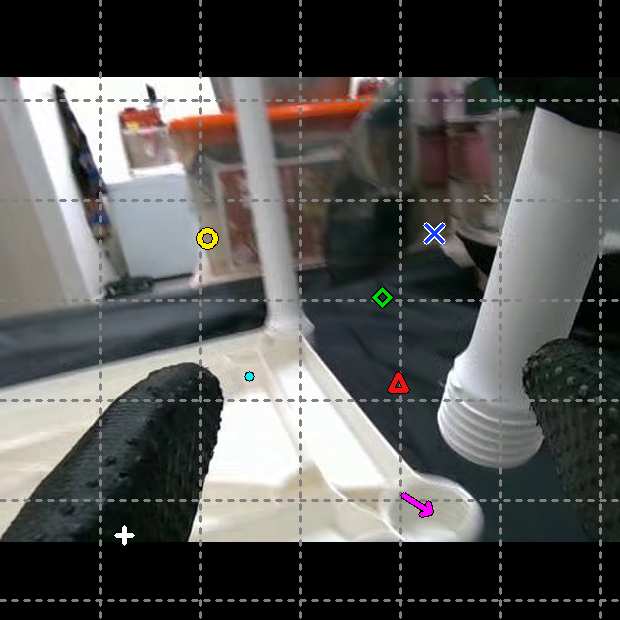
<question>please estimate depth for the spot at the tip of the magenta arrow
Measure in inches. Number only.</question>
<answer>10.0</answer>
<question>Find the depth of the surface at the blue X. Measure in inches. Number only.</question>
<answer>37.6</answer>
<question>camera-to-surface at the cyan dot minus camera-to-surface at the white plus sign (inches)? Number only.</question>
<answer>17.3</answer>
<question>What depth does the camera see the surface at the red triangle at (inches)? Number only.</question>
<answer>18.5</answer>
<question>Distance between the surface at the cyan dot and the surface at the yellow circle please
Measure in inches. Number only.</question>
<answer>17.7</answer>
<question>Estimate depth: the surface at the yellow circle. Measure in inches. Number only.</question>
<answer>35.1</answer>
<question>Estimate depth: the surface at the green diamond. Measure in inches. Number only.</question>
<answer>27.4</answer>
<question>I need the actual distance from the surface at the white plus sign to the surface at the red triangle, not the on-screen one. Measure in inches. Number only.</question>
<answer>16.7</answer>
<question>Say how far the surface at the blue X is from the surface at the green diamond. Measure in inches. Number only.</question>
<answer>12.6</answer>
